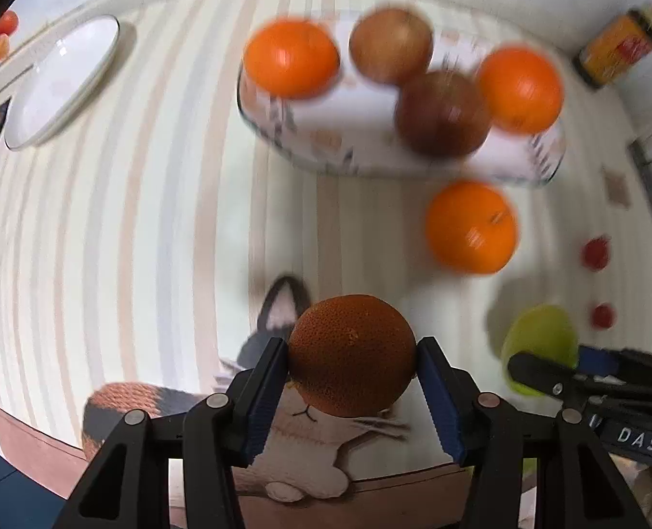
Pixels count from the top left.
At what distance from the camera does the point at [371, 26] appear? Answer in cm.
14.5cm

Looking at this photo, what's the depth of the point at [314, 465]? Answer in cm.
16.9cm

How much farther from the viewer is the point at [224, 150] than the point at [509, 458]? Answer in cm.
14.4cm

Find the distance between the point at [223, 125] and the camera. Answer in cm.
19.1cm

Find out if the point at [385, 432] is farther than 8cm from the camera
yes

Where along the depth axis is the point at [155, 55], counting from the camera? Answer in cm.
19.4cm

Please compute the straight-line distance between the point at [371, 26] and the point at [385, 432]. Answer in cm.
27.2cm

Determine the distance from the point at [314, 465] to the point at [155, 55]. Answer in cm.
37.1cm

